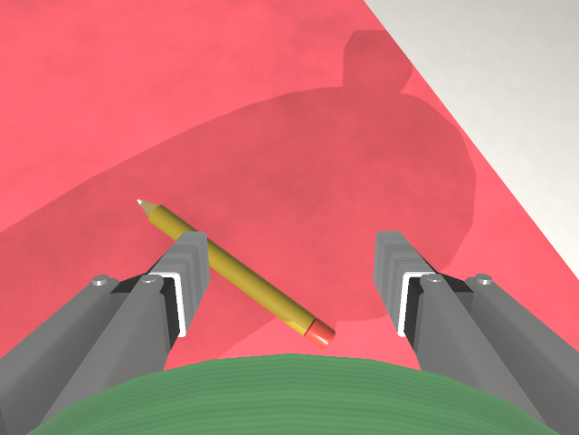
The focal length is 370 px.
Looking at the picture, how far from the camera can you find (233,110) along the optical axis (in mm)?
240

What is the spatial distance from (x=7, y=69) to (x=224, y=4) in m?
0.156

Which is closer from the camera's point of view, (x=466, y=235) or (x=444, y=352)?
(x=444, y=352)

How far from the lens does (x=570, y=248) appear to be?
98.8cm

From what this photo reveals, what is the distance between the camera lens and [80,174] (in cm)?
21.1

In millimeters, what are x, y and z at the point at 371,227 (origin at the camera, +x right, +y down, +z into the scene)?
(48, 6, 213)

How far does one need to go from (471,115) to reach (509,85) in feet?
0.709

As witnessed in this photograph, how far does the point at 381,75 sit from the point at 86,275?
229mm

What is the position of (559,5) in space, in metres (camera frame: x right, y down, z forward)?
(1.067, -0.834, 1.448)

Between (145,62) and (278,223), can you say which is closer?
(278,223)

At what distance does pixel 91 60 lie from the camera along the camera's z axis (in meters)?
0.247

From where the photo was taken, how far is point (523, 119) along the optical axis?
117.3cm

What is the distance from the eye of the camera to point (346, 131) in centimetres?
24.1

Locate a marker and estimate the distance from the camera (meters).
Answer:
(246, 279), 0.182 meters

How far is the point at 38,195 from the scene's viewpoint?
20.3 centimetres

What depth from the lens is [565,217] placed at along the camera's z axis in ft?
3.373

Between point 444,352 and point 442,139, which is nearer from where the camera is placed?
point 444,352
